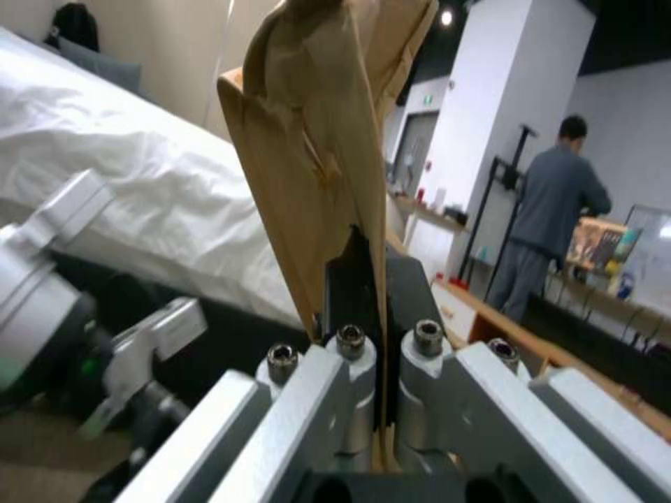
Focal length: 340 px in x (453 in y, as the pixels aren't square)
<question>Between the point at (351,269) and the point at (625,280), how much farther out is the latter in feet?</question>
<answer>Just about 8.2 ft.</answer>
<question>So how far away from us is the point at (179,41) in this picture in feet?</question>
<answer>The depth is 11.7 ft.</answer>
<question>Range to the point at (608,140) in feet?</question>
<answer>12.2 ft.</answer>
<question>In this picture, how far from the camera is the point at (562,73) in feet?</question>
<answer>That's 13.3 ft.</answer>
